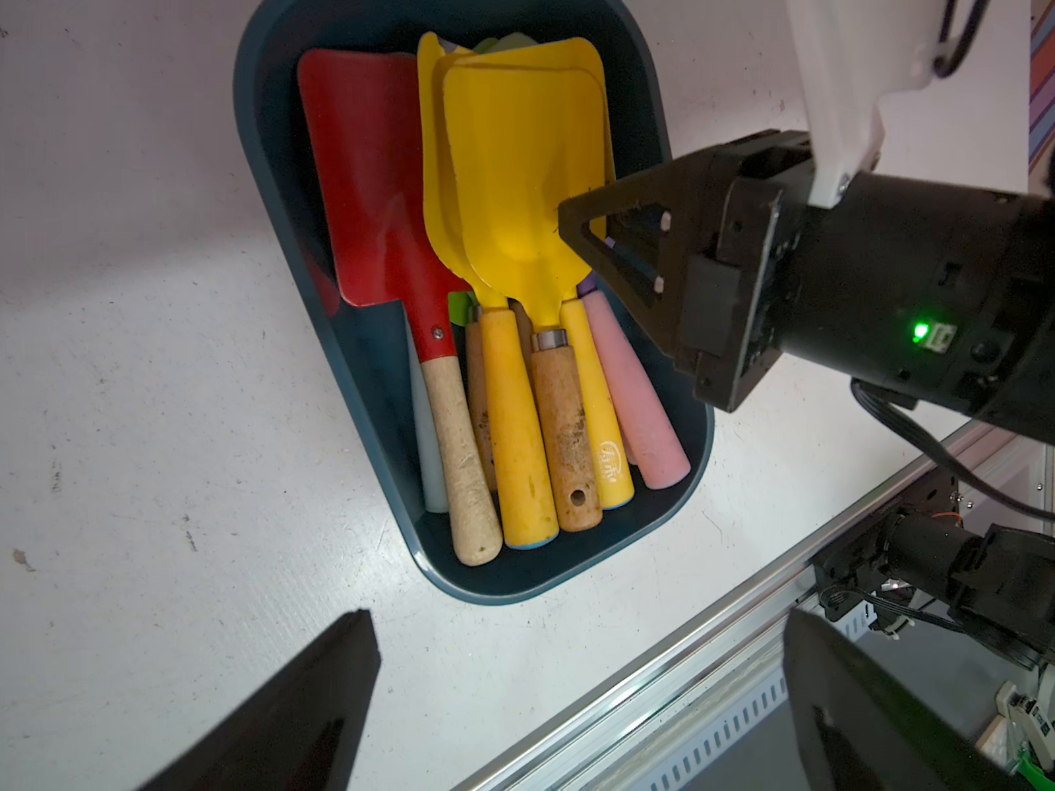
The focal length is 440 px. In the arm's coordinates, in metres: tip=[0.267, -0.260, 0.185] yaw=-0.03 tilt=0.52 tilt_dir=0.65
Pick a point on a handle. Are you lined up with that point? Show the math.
Handle: pixel (527, 509)
Where the gripper would land: (471, 471)
Error right in the picture ≈ 0.021 m
Error up in the picture ≈ -0.014 m
Picture right, in the arm's axes = (cos(yaw), sin(yaw)) = (cos(-0.03), sin(-0.03)) = (1.000, -0.030)
Picture up, in the arm's axes = (-sin(yaw), cos(yaw)) = (0.030, 1.000)
Move = error right × picture right + error up × picture up = 0.021 × (1.000, -0.030) + (-0.014) × (0.030, 1.000) = (0.021, -0.015) m
New position = tip + move = (0.267, -0.260) + (0.021, -0.015) = (0.288, -0.275) m
Distance to move = √(0.021² + (-0.015)²) = 0.026 m
Lined up (within 0.02 m)? 0.026 ≥ 0.02, so no
